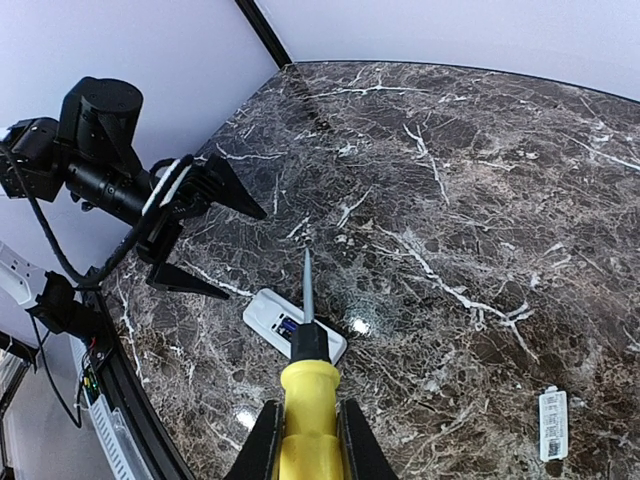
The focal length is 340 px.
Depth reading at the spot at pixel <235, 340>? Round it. about 16 inches
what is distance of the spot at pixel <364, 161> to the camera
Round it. about 18 inches
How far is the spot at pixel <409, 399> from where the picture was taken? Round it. about 11 inches
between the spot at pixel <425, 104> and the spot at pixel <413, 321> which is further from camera the spot at pixel <425, 104>
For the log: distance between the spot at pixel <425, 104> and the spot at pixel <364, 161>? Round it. about 6 inches
